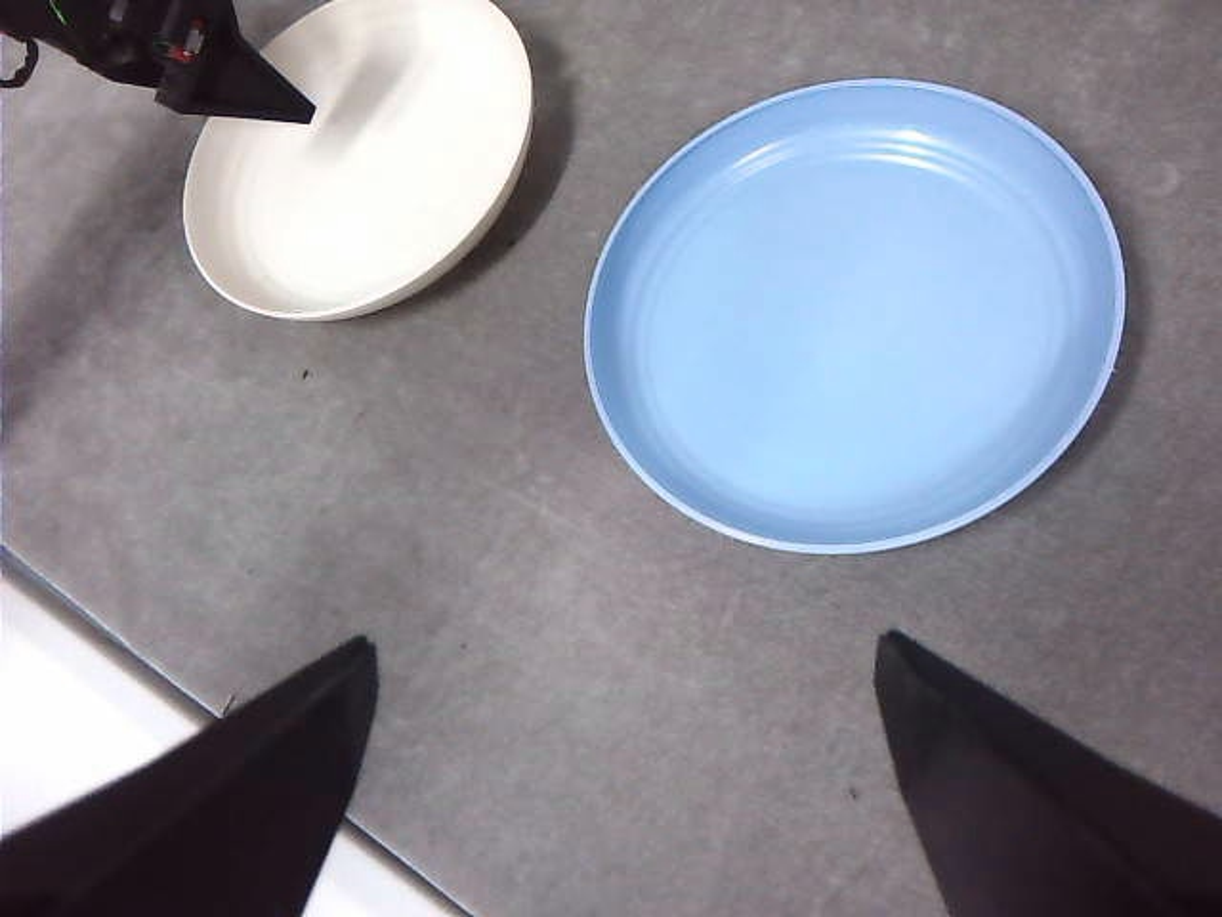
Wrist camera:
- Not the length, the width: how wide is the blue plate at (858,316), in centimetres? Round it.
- About 20 centimetres
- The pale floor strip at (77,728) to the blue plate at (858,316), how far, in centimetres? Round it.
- About 39 centimetres
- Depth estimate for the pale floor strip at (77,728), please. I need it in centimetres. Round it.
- About 40 centimetres
